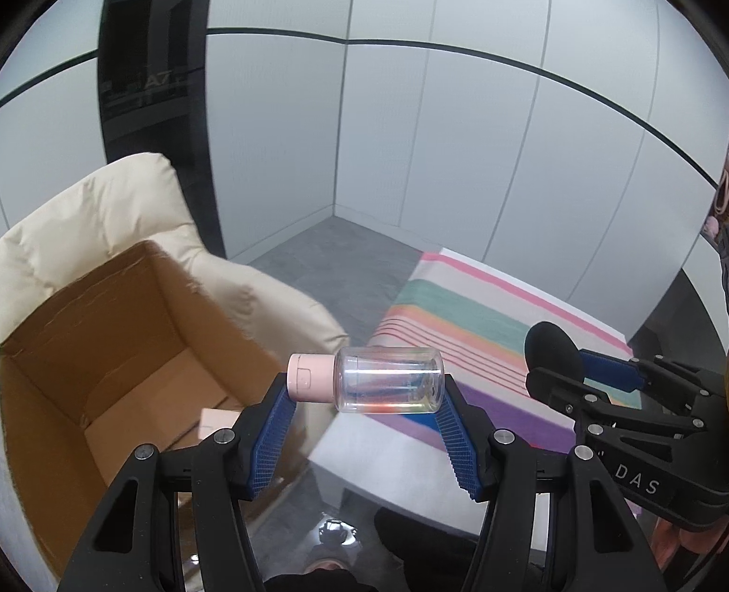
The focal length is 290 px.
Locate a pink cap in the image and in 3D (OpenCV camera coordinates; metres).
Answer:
(310, 377), at (-0.021, 0.031, 0.107)

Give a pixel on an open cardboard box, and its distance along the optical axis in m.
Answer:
(128, 327), 0.314 m

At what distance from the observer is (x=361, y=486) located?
279mm

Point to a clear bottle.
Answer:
[388,386]

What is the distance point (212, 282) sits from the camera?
1.407 ft

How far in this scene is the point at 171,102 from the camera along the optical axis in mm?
1804

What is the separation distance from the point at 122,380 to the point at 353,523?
62.6 cm

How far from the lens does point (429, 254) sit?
0.649 m

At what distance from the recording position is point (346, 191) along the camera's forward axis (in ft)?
5.145

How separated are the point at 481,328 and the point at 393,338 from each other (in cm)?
16.7

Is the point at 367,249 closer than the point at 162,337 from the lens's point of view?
No

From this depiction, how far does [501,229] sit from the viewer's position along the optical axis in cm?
118.1

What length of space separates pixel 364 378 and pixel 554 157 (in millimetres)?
1220

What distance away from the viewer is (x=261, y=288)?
39.7cm

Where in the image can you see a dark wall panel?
[147, 92]

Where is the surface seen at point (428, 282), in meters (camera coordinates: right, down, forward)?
(0.126, -0.026, 0.562)

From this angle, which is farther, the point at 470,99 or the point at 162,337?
the point at 470,99

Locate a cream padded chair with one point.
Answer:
[96,214]

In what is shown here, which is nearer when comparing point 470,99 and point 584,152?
point 584,152

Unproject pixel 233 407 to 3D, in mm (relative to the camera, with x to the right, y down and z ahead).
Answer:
(-191, 160, 365)

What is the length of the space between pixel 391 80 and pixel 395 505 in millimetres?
1461

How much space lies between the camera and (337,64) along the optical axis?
1.072m
